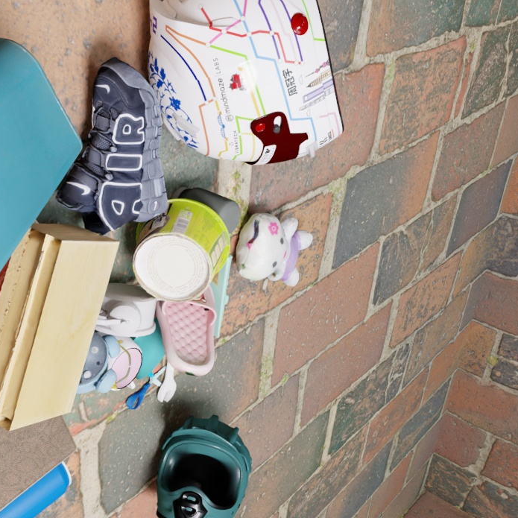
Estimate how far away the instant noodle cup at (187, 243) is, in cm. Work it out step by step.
Edges: (182, 198), (182, 301)
True size parallel to the image plane: about 15.4 cm
Apparent size = 301 - 198 = 103 px
Focal length: about 680 px
Depth = focal length * true size / apparent size = 680 * 15.4 / 103 = 101.7 cm
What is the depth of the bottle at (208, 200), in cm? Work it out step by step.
Edges: (176, 189), (238, 226)
True size parallel to the image plane: about 11.4 cm
Apparent size = sqrt((238 - 176)^2 + (226 - 189)^2) = 72 px
Depth = focal length * true size / apparent size = 680 * 11.4 / 72 = 107.7 cm
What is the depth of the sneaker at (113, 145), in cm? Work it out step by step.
Edges: (140, 73), (87, 229)
True size parallel to the image plane: about 21.6 cm
Apparent size = sqrt((140 - 87)^2 + (229 - 73)^2) = 165 px
Depth = focal length * true size / apparent size = 680 * 21.6 / 165 = 89.0 cm
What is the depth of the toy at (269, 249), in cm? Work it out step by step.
Edges: (236, 244), (311, 244)
True size parallel to the image plane: about 14.3 cm
Apparent size = 311 - 236 = 75 px
Depth = focal length * true size / apparent size = 680 * 14.3 / 75 = 129.7 cm
